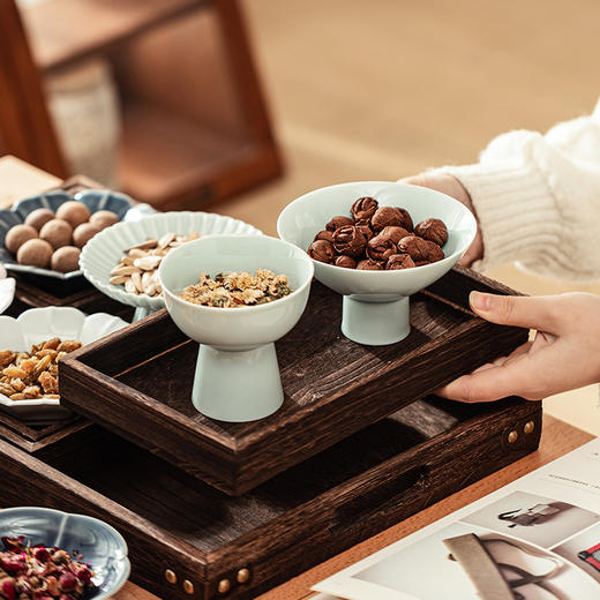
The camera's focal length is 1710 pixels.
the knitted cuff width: 8.0 cm
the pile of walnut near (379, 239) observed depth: 104.8 cm
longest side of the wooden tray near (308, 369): 27.6 cm
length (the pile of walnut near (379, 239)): 8.2 cm
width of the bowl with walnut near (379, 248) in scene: 11.4 cm
